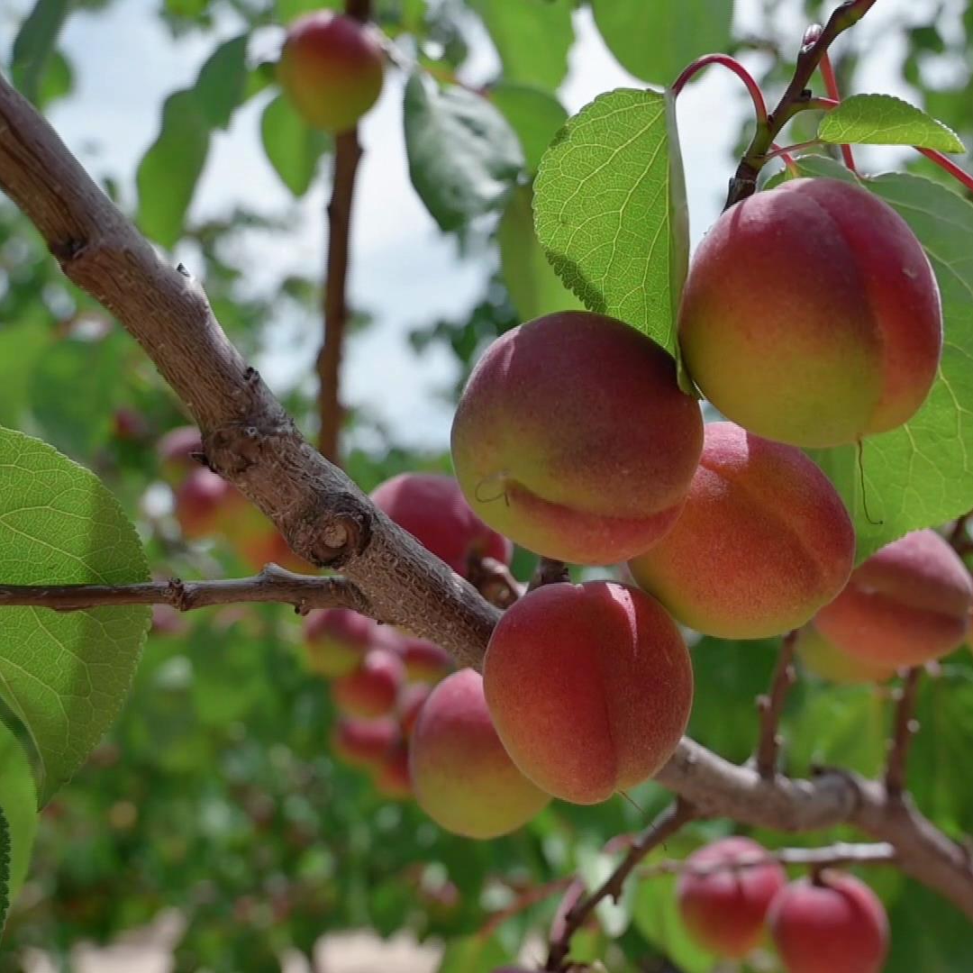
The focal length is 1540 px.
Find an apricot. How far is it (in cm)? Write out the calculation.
Location: (813, 313)
Opposite edges: (750, 196), (871, 435)
Size in pixels = sqrt((871 - 750)**2 + (435 - 196)**2) = 268 px
Physical size ~ 4.1 cm
Distance from the camera = focal length * physical size / size in pixels = 1540 * 4.1 / 268 = 23.6 cm
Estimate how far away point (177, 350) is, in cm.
25.6
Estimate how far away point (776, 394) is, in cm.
23.6
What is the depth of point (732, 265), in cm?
23.6
